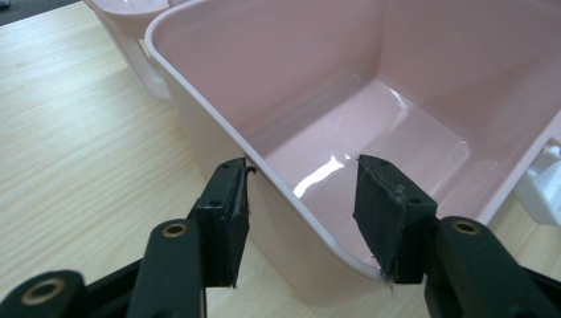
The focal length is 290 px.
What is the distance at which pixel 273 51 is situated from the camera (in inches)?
8.44

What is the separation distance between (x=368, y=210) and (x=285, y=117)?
0.191m

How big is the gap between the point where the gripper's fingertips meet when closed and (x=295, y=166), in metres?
0.130

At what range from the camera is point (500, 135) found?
23.7 cm

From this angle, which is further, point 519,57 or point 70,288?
point 519,57

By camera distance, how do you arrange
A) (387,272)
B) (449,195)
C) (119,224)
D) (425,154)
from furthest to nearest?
(425,154)
(449,195)
(119,224)
(387,272)

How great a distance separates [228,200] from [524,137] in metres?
0.249

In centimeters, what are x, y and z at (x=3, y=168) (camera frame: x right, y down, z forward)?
(-22.6, 0.8, 23.3)

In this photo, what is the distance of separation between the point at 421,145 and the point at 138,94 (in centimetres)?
27.5

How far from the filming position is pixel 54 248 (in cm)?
20.0

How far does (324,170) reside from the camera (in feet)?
0.796

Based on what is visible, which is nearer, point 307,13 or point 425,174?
point 307,13

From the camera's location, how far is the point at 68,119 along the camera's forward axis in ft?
0.861

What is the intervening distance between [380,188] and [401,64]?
0.238m

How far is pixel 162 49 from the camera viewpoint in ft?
0.469

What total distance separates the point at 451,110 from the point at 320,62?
0.128 meters

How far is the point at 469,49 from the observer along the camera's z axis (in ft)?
0.745

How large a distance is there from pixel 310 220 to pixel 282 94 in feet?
0.630

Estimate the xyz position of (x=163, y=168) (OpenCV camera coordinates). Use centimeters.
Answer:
(-9.7, 0.8, 23.8)

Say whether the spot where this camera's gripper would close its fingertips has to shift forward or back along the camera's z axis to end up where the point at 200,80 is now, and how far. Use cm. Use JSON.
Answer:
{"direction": "forward", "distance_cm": 7.1}

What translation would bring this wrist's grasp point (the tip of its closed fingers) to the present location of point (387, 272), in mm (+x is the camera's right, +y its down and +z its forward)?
(18, 22, -39)

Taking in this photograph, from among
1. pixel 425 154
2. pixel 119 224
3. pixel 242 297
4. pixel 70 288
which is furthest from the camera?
pixel 425 154

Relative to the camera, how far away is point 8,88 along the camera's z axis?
282 mm

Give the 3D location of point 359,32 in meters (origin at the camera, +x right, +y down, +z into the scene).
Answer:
(0.074, -0.119, 0.268)

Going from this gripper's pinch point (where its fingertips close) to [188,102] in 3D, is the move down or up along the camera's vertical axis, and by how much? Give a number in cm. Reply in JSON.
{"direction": "up", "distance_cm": 3.1}

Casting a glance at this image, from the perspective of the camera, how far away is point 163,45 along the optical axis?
143 millimetres

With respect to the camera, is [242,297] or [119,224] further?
[119,224]
